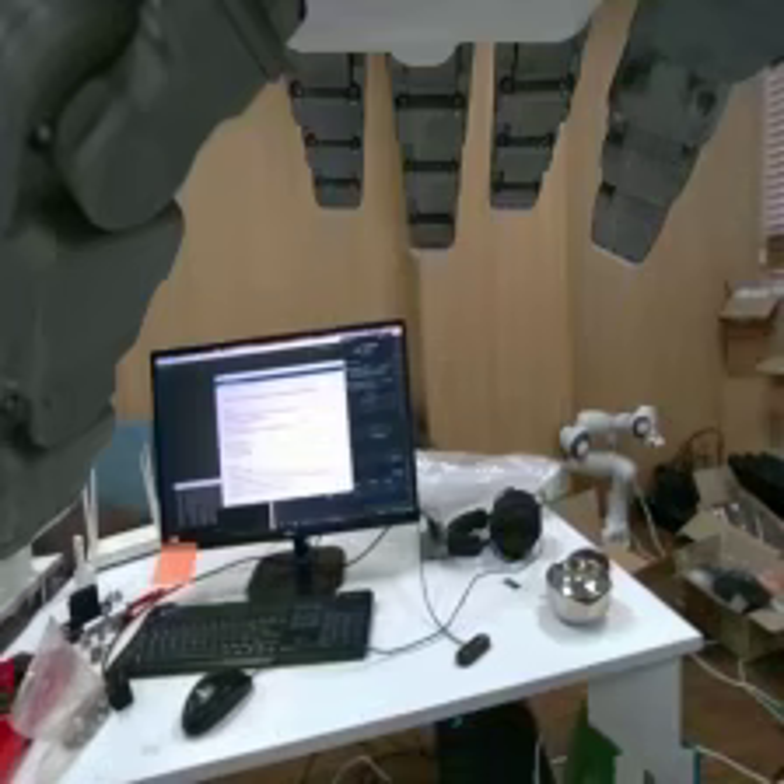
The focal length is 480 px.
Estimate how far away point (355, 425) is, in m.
1.019
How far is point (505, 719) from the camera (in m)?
1.034
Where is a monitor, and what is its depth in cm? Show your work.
Position in the image: (292, 439)
Edge pixels: (160, 473), (412, 452)
Apparent span = √((412 - 160)² + (473 - 452)²) = 253 px
True span ≈ 53.1 cm
Distance from the camera = focal length · true span / apparent span = 480 · 53.1 / 253 = 100.7 cm
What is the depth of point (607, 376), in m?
2.958
